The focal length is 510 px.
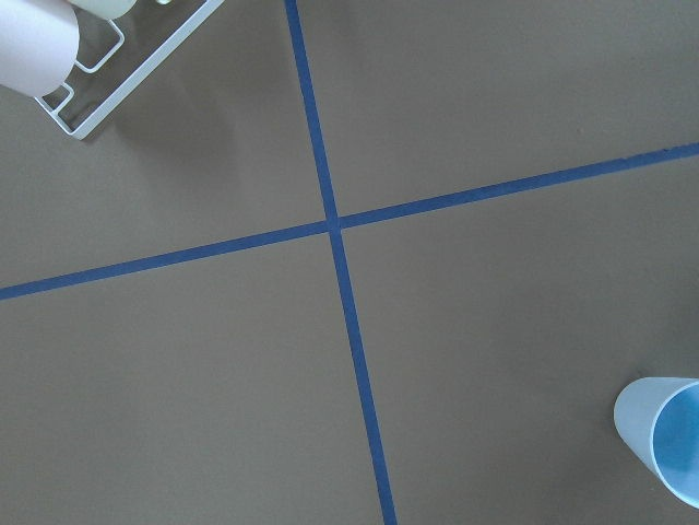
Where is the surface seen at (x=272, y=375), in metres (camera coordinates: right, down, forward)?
(-0.063, 0.090, 0.414)

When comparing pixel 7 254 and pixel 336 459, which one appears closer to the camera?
pixel 336 459

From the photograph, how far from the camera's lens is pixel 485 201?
40.4 cm

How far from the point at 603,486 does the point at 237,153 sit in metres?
0.390

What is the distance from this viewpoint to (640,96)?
1.299ft

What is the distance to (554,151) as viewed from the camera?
0.401 meters

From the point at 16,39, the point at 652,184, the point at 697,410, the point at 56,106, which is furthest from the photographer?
the point at 56,106

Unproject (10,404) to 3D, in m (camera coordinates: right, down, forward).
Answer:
(-0.294, 0.120, 0.438)

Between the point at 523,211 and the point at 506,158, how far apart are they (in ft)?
0.148

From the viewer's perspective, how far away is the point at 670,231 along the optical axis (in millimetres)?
388

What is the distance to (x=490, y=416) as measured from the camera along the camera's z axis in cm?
39.4

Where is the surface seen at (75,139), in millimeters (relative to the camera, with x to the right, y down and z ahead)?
(-240, -110, 445)

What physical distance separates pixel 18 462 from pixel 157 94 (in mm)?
338

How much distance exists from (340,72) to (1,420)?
416mm

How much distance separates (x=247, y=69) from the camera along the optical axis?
1.415 ft

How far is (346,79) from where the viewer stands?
16.61 inches

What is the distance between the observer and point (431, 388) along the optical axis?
400 mm

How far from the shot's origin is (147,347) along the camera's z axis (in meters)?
0.427

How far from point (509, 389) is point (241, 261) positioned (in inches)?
9.34

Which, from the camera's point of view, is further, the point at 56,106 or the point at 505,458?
the point at 56,106

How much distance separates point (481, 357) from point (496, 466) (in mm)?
84

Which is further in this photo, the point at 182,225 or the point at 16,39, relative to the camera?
the point at 182,225

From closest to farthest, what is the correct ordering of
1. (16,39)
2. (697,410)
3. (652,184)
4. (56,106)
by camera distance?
(16,39) → (697,410) → (652,184) → (56,106)
